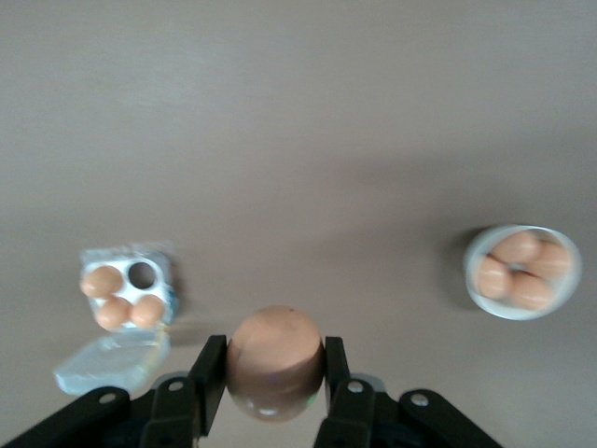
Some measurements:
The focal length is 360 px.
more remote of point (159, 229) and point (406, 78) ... point (159, 229)
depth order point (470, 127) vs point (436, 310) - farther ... point (436, 310)
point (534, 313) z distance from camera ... 0.434 metres
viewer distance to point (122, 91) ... 0.424 metres
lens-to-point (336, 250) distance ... 0.471 metres
